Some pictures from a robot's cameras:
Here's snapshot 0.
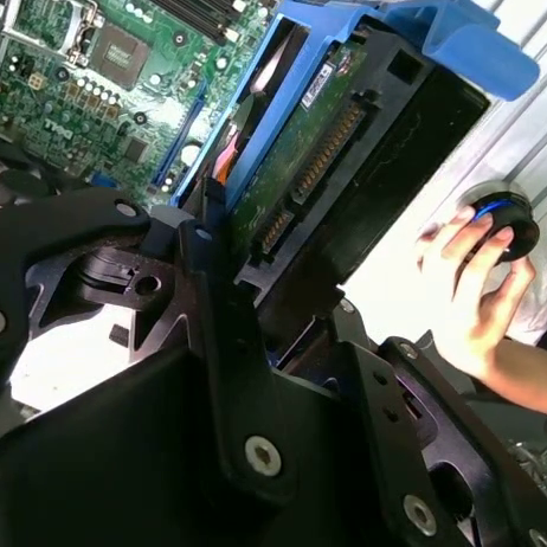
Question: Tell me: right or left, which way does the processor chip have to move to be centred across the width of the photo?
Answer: right

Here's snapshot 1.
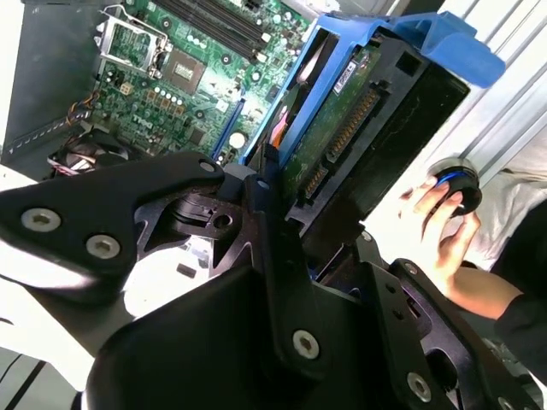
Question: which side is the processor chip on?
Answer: left

